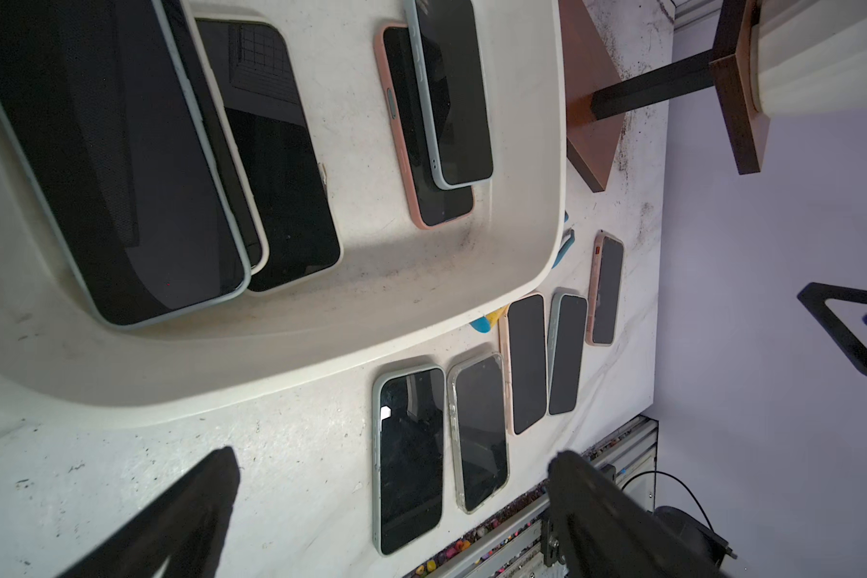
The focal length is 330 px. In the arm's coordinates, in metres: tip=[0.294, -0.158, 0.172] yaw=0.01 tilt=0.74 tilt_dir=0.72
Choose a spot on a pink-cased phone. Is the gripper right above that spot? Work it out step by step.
Pink-cased phone: at (390, 95)
Where the gripper would land: (267, 359)
Error right in the picture ≈ 0.093 m
Error up in the picture ≈ 0.191 m
Picture right, in the arm's axes = (cos(yaw), sin(yaw)) = (cos(0.01), sin(0.01)) = (1.000, 0.010)
Picture up, in the arm's axes = (-sin(yaw), cos(yaw)) = (-0.010, 1.000)
Move = error right * picture right + error up * picture up = 0.093 * (1.000, 0.010) + 0.191 * (-0.010, 1.000) = (0.091, 0.192) m
Goal = tip + move = (0.294, -0.158) + (0.091, 0.192) = (0.385, 0.034) m
Length of the move = sqrt(0.091^2 + 0.192^2) = 0.212 m
Lined up (within 0.02 m)? 0.212 >= 0.02, so no
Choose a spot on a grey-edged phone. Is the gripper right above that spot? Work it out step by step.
Grey-edged phone: at (570, 306)
Where the gripper would land: (267, 359)
Error right in the picture ≈ 0.382 m
Error up in the picture ≈ 0.017 m
Picture right, in the arm's axes = (cos(yaw), sin(yaw)) = (cos(0.01), sin(0.01)) = (1.000, 0.010)
Picture up, in the arm's axes = (-sin(yaw), cos(yaw)) = (-0.010, 1.000)
Move = error right * picture right + error up * picture up = 0.382 * (1.000, 0.010) + 0.017 * (-0.010, 1.000) = (0.382, 0.021) m
Goal = tip + move = (0.294, -0.158) + (0.382, 0.021) = (0.676, -0.137) m
Length of the move = sqrt(0.382^2 + 0.021^2) = 0.383 m
Lined up (within 0.02 m)? 0.383 >= 0.02, so no
